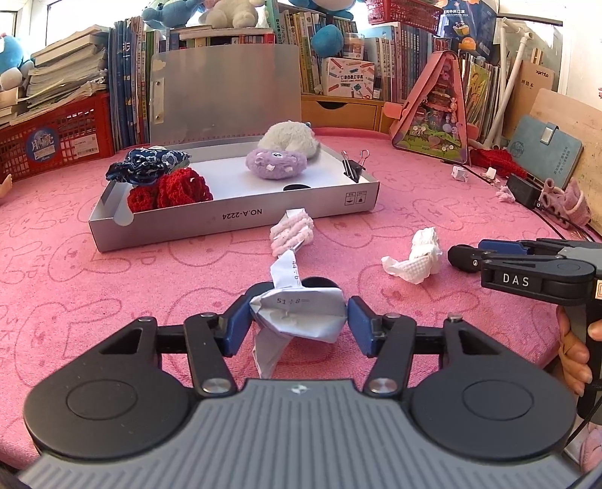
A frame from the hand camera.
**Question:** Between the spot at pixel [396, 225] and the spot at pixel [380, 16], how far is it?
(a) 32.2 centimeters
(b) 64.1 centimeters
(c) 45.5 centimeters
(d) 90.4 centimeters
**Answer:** (b) 64.1 centimeters

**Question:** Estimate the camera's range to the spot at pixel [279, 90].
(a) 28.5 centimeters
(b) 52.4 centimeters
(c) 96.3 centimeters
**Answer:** (b) 52.4 centimeters

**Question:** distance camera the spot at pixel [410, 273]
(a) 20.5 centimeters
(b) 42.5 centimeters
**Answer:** (a) 20.5 centimeters

